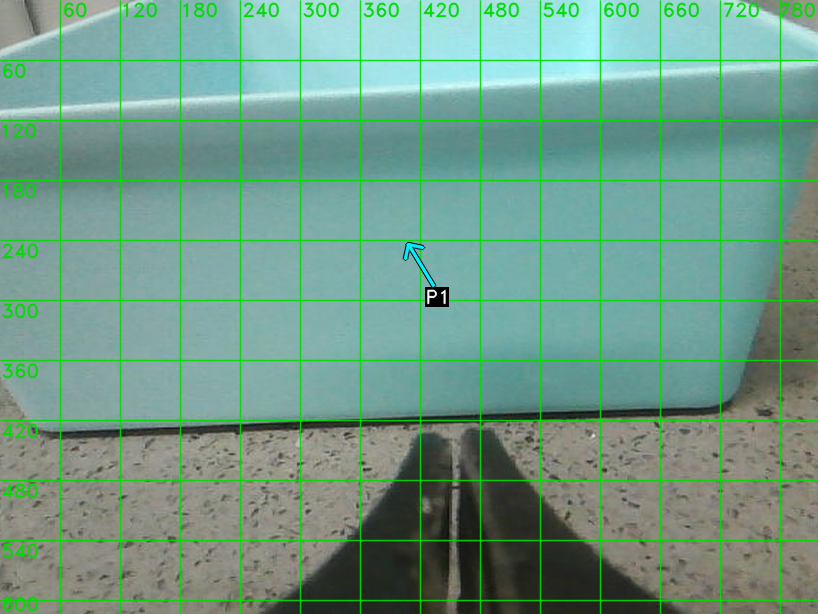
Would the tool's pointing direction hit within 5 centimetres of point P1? Yes.
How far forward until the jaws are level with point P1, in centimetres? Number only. 7.7
